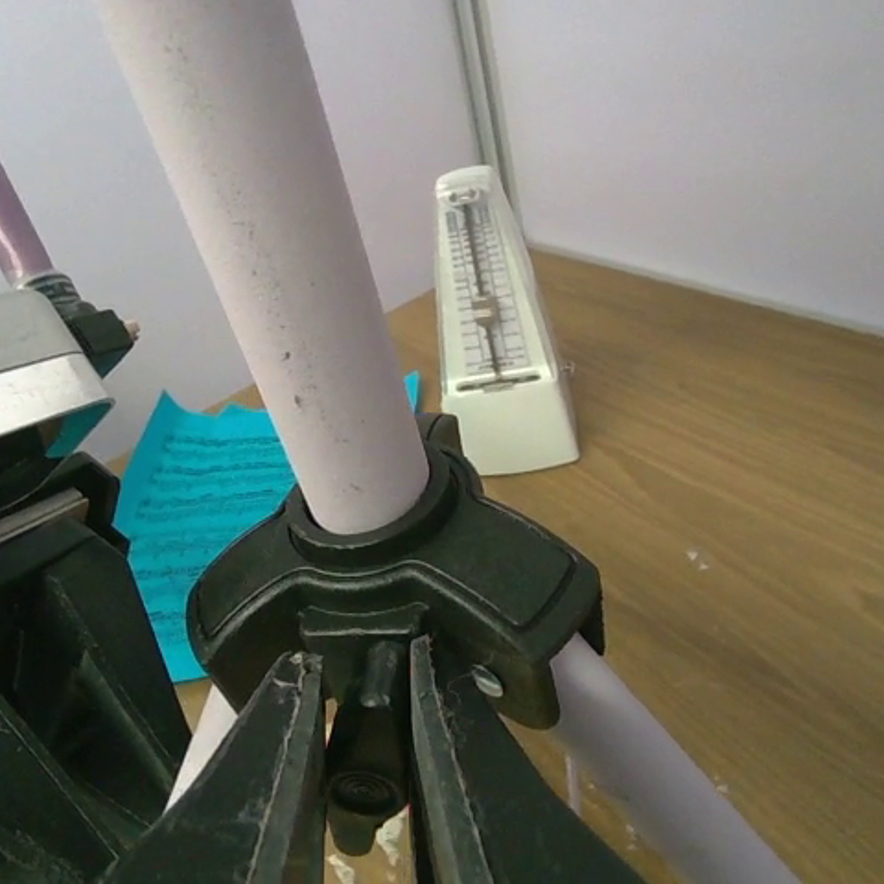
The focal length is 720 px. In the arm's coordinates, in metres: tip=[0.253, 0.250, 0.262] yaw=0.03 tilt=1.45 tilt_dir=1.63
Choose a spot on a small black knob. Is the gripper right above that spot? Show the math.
Small black knob: at (365, 728)
Spot straight below the gripper: (367, 692)
Error right in the image ≈ 0.001 m
Error up in the image ≈ -0.008 m
Image right, in the arm's axes = (cos(yaw), sin(yaw)) = (cos(0.03), sin(0.03)) = (1.000, 0.030)
Image up, in the arm's axes = (-sin(yaw), cos(yaw)) = (-0.030, 1.000)
Move = error right × image right + error up × image up = 0.001 × (1.000, 0.030) + (-0.008) × (-0.030, 1.000) = (0.001, -0.008) m
Target = tip + move = (0.253, 0.250) + (0.001, -0.008) = (0.254, 0.242) m
Length of the move = √(0.001² + (-0.008)²) = 0.008 m
Lined up (within 0.02 m)? 0.008 < 0.02, so yes
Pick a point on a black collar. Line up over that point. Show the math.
Black collar: at (389, 573)
Spot straight below the gripper: (367, 692)
Error right in the image ≈ 0.006 m
Error up in the image ≈ 0.009 m
Image right, in the arm's axes = (cos(yaw), sin(yaw)) = (cos(0.03), sin(0.03)) = (1.000, 0.030)
Image up, in the arm's axes = (-sin(yaw), cos(yaw)) = (-0.030, 1.000)
Move = error right × image right + error up × image up = 0.006 × (1.000, 0.030) + 0.009 × (-0.030, 1.000) = (0.006, 0.009) m
Target = tip + move = (0.253, 0.250) + (0.006, 0.009) = (0.259, 0.259) m
Length of the move = √(0.006² + 0.009²) = 0.011 m
Lined up before moving (within 0.02 m)? 0.011 < 0.02, so yes
